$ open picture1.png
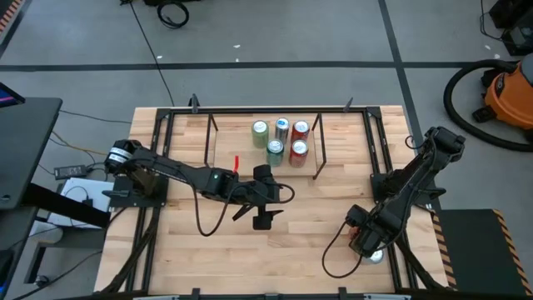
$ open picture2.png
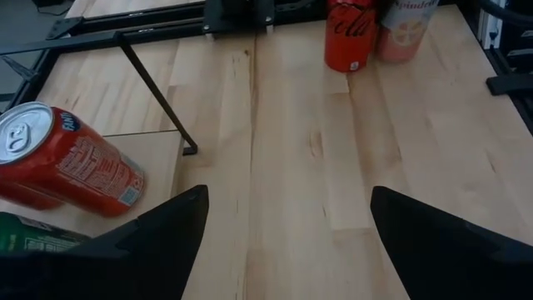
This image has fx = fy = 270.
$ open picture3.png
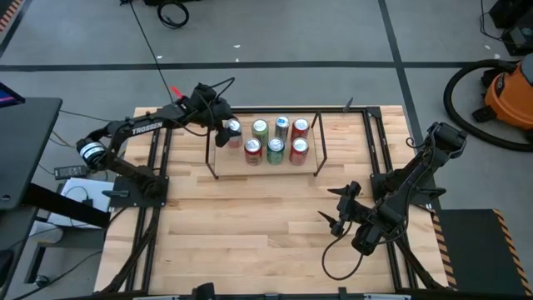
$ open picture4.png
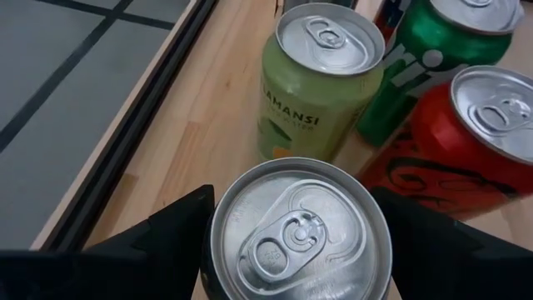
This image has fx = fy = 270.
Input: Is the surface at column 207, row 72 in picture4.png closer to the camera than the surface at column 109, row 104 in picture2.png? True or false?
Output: True
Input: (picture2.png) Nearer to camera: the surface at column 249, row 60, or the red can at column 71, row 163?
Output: The red can at column 71, row 163
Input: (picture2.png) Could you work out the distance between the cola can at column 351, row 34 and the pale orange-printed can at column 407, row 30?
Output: 68 millimeters
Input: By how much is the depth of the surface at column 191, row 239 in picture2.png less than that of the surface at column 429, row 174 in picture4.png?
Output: 37 millimeters
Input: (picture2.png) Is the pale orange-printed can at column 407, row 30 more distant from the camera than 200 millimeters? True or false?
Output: True
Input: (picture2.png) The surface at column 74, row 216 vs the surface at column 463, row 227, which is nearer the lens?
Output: The surface at column 463, row 227
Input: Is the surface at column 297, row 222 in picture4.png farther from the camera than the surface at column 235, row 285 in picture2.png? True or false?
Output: False
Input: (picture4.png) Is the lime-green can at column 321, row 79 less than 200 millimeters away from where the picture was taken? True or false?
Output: True
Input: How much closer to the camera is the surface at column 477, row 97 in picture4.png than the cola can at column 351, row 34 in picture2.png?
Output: 229 millimeters
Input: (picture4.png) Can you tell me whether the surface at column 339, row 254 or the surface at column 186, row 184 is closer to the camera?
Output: The surface at column 339, row 254
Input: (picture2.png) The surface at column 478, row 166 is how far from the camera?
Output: 303 millimeters
